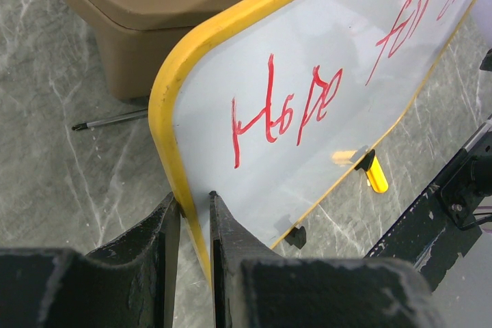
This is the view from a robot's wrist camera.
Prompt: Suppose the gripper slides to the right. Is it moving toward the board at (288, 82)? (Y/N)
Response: Y

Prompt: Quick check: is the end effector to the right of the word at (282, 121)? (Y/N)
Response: N

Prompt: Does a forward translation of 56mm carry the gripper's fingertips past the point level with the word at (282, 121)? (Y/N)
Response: Y

